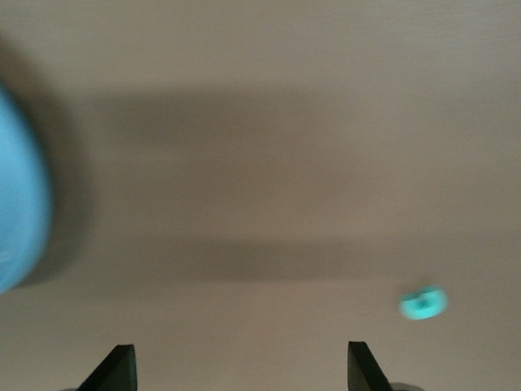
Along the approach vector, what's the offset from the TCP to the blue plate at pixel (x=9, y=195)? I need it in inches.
3.0

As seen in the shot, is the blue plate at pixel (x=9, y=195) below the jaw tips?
no

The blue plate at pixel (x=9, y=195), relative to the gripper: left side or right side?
left

